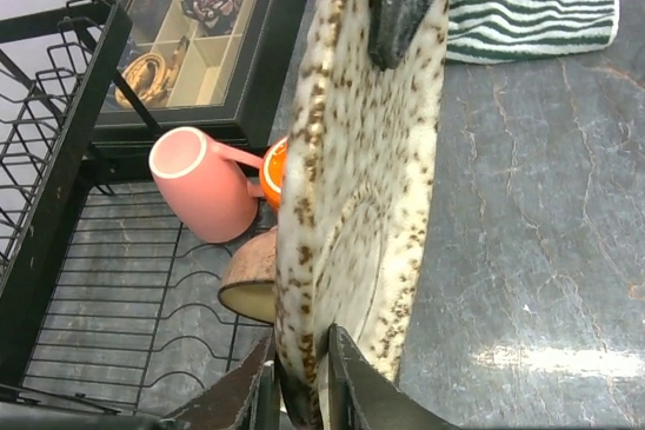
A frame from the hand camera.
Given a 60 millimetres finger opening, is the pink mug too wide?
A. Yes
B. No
A.
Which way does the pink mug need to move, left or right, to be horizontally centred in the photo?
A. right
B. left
A.
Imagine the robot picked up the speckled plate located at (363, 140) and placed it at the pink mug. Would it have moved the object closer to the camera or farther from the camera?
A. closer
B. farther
B.
